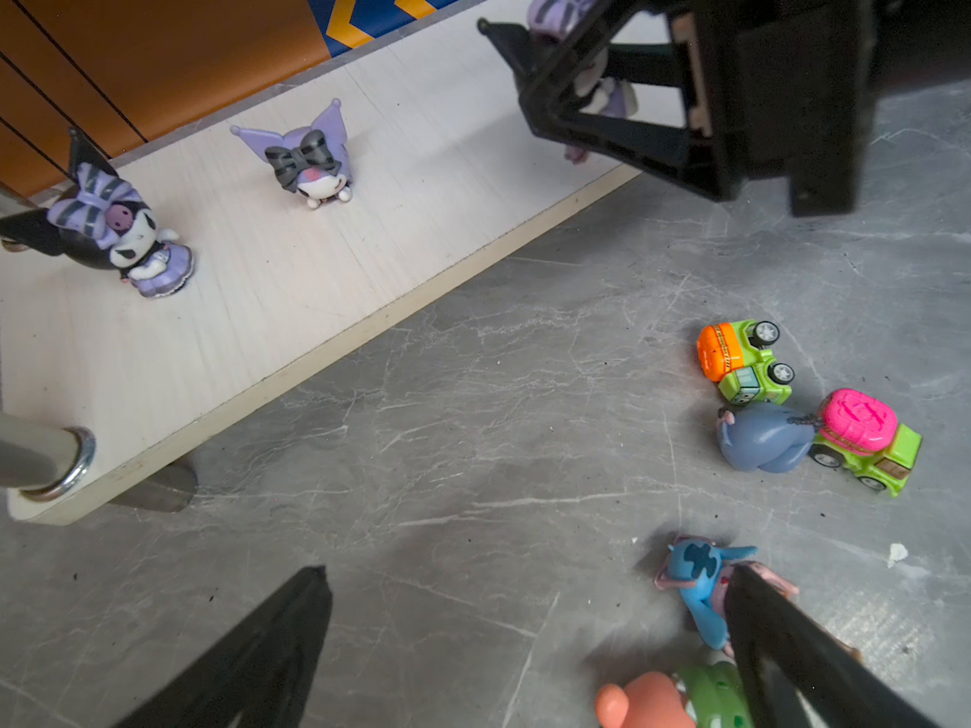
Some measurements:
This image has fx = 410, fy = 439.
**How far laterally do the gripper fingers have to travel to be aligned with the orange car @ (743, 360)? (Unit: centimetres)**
12.3 centimetres right

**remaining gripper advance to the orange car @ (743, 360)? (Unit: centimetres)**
13.8 centimetres

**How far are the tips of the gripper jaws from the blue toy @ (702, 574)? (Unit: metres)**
0.123 metres

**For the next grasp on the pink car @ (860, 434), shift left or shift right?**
right

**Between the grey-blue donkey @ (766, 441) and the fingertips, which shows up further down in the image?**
the fingertips

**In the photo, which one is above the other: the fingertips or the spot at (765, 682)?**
the fingertips

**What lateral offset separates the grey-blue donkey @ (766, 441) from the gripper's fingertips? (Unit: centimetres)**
11.8 centimetres right

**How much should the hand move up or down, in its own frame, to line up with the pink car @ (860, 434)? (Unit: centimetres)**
3.2 centimetres down

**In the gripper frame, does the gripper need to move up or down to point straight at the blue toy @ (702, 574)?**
down

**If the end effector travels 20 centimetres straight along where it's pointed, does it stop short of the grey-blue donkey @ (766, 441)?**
no

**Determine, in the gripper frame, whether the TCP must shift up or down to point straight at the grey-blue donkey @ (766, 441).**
down

